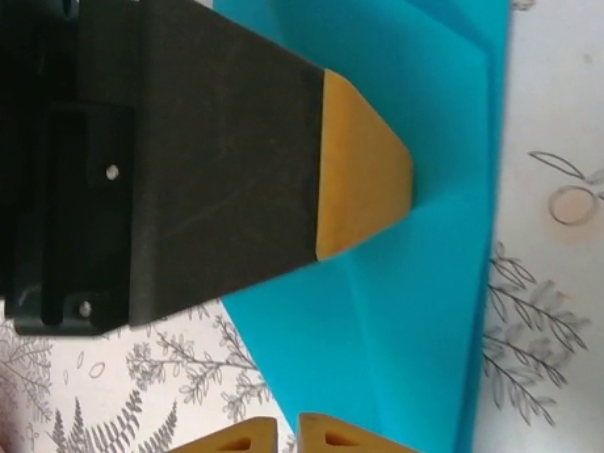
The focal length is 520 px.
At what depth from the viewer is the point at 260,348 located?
15.7 cm

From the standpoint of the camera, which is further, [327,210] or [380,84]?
[380,84]

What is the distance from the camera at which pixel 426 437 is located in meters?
0.123

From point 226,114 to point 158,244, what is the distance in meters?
0.025

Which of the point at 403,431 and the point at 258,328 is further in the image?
the point at 258,328

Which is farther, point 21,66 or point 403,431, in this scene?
point 403,431

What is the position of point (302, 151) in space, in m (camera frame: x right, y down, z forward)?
(0.000, -0.014, 0.095)

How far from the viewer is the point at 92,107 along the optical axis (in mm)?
88

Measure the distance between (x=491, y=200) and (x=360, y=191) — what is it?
0.034m

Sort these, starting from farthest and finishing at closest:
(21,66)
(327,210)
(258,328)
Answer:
(258,328) > (327,210) > (21,66)

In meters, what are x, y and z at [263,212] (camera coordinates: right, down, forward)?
(-0.007, -0.003, 0.093)

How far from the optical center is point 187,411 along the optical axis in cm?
17.6

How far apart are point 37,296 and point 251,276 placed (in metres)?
0.037

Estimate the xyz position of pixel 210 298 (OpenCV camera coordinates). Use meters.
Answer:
(-0.016, 0.013, 0.090)

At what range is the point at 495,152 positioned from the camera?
0.117 m

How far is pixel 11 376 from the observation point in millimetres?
259

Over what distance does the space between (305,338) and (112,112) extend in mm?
85

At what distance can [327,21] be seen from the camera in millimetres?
147

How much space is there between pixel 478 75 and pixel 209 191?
7.0 cm

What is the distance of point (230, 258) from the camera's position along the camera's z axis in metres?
0.091

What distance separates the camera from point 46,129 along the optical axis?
8.9 centimetres

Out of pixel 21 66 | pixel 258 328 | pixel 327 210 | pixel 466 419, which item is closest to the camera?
pixel 21 66
